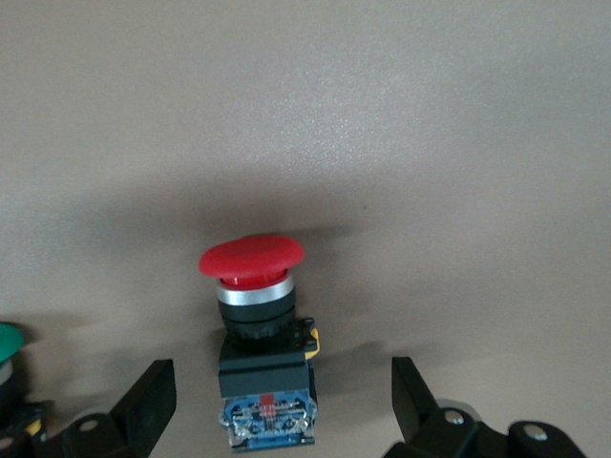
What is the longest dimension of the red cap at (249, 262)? Approximately 3.9 cm.
